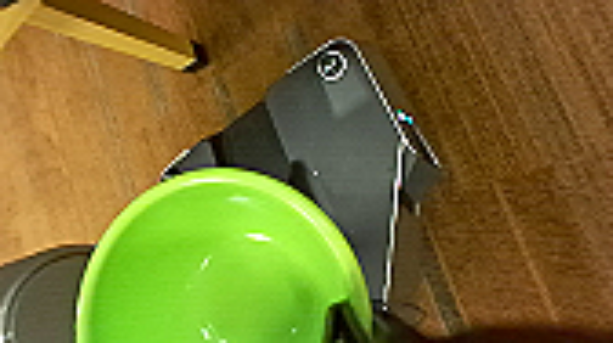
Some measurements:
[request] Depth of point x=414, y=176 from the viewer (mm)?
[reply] The camera is 590 mm from point x=414, y=176.
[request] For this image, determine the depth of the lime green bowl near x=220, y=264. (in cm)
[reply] I'd estimate 17.6 cm.
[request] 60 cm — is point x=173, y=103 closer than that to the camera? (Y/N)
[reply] N
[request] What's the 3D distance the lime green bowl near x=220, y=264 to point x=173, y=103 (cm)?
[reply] Straight line: 118.0 cm.
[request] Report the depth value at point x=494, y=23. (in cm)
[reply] 74.5 cm, roughly.
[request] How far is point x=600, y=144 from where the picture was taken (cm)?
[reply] I'd say 67.5 cm.
